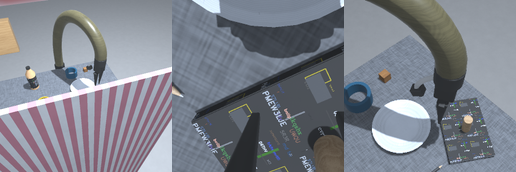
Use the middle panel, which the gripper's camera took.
Question: Pixel (301,27) or pixel (182,148), which one's closer?
Answer: The closer one is pixel (301,27).

Question: Can you estimate how far pixel (182,148) is from pixel (240,56)?
Answer: Just about 12.0 cm.

Question: What's the camera's distance to pixel (189,58)?
Answer: 23.1 cm.

